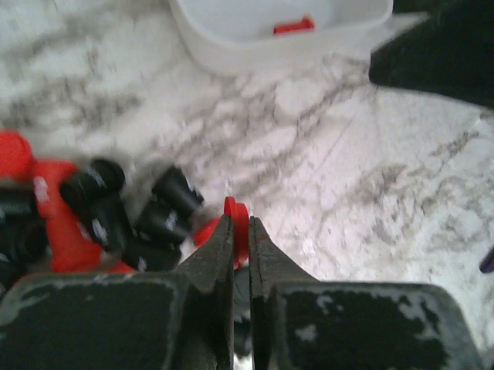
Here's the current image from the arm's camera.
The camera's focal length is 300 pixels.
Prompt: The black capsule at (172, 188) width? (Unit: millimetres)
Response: 25 mm

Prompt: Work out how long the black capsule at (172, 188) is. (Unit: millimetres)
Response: 41 mm

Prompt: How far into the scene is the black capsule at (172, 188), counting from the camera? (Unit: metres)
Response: 0.26 m

